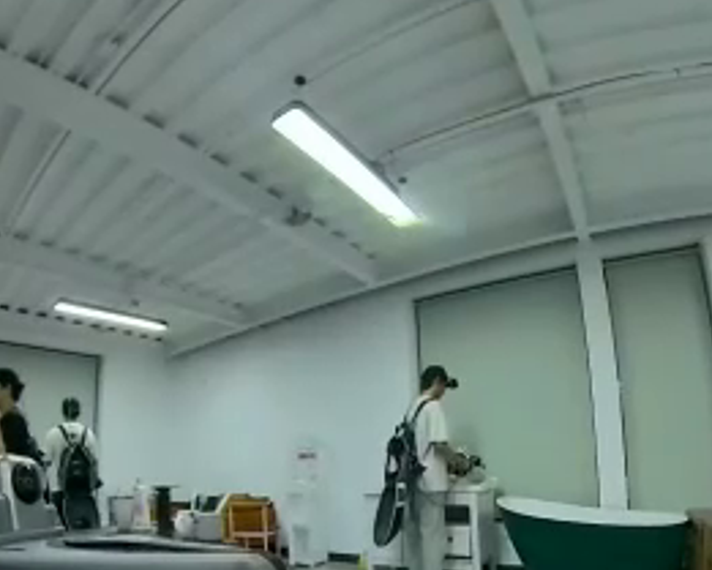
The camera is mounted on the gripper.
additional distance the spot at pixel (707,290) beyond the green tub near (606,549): 0.94 m
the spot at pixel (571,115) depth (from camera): 2.48 m
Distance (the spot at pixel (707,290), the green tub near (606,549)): 2.35 m
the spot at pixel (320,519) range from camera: 3.95 m
